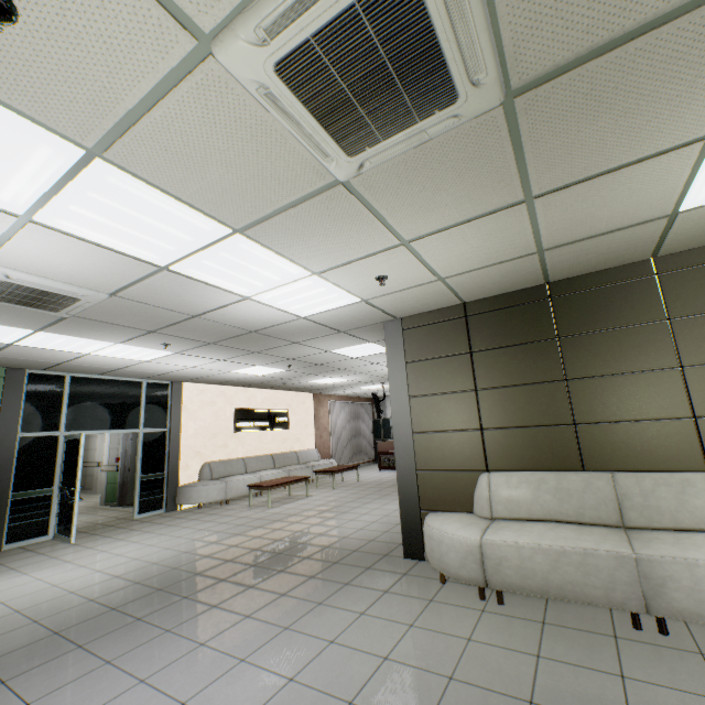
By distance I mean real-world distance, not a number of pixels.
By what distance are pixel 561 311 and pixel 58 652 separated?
5.97 metres

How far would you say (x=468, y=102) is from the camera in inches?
68.3

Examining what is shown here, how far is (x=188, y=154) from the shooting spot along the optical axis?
6.59 feet

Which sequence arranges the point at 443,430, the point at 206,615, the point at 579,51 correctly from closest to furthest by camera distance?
the point at 579,51
the point at 206,615
the point at 443,430

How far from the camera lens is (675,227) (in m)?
3.17

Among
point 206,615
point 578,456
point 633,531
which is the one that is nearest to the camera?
point 633,531

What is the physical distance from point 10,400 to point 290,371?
5.50 meters

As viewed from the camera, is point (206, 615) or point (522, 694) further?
point (206, 615)

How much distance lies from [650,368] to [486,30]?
3.69 metres

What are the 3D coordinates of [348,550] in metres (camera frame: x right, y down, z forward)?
(-0.06, 2.88, 5.14)

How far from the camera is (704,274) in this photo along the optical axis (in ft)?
11.6

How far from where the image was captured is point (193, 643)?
3027 millimetres

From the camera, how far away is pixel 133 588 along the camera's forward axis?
14.0ft

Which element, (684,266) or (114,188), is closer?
(114,188)

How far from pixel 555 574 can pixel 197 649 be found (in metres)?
3.13

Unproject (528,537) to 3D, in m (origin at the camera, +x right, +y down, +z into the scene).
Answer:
(1.67, 1.75, 3.34)

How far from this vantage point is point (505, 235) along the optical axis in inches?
122

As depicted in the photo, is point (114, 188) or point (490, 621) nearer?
point (114, 188)

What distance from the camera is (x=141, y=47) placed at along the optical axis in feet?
4.76

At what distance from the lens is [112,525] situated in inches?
302

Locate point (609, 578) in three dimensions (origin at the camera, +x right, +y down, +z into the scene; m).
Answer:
(2.13, 1.87, 2.91)

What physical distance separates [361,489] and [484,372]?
6.96 meters

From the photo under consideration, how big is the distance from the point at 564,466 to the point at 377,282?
292 cm
